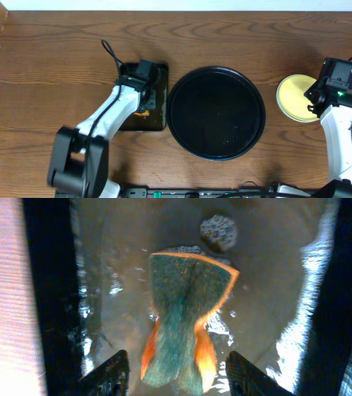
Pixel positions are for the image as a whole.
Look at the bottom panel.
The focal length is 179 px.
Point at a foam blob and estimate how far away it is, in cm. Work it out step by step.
Pixel: (219, 231)
Opposite edges: (205, 221), (236, 241)
Size in the image = sqrt((236 - 205)^2 + (241 - 221)^2) = 37 px
Physical size ≈ 2.6 cm
Depth = focal length * physical size / size in the image = 179 * 2.6 / 37 = 12.6 cm
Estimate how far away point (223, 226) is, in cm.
12.2
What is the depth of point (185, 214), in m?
0.12
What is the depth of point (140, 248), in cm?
13.2
